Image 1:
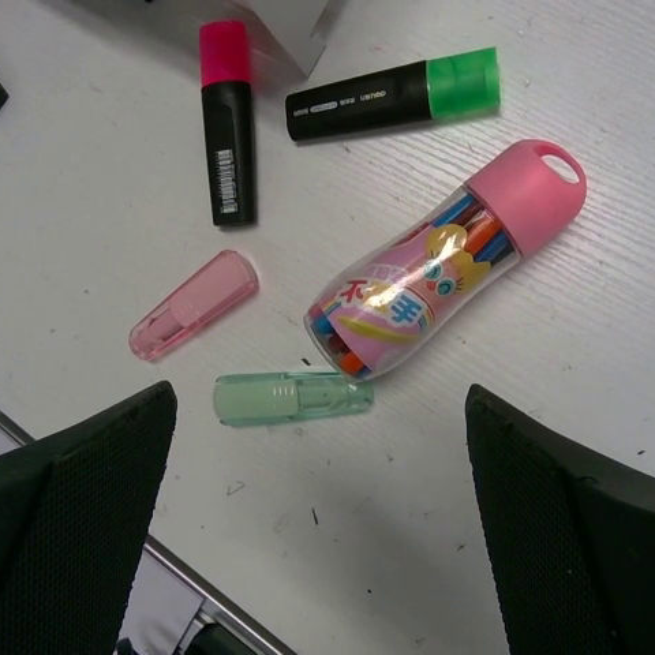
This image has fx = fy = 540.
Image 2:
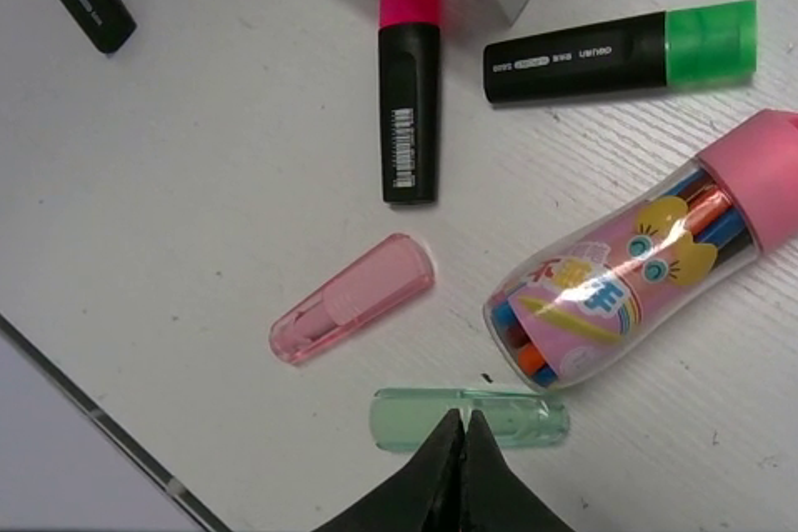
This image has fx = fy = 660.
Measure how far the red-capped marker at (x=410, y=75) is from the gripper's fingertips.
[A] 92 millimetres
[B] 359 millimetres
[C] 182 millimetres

C

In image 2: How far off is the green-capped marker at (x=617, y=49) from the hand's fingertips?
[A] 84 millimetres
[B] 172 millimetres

B

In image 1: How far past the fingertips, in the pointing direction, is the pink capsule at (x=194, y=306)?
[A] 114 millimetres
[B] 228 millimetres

A

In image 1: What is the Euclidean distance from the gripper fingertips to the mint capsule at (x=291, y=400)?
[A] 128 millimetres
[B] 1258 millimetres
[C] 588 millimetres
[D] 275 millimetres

A

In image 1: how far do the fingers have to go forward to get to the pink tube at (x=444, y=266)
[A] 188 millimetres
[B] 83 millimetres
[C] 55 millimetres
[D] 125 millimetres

B

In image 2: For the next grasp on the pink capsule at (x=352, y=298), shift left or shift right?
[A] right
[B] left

B

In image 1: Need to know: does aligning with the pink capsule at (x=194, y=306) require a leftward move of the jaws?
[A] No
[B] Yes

B

